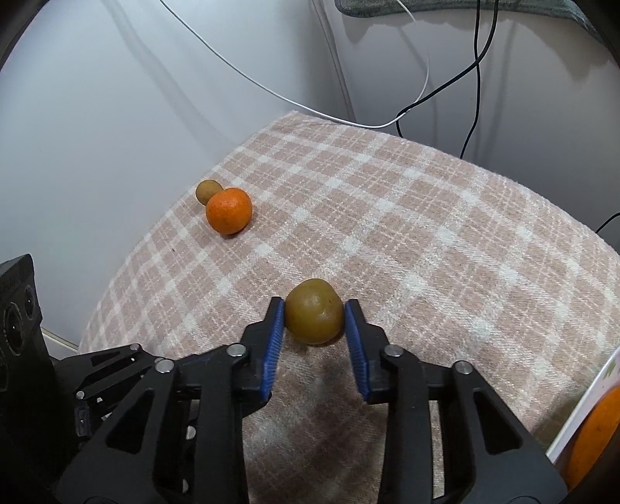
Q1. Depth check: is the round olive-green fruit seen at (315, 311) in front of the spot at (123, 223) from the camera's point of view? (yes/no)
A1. Yes.

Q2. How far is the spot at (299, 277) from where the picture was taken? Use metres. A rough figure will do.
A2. 0.15

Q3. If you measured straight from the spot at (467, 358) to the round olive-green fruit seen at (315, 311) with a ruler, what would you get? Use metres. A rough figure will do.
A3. 0.08

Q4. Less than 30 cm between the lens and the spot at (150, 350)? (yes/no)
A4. Yes.

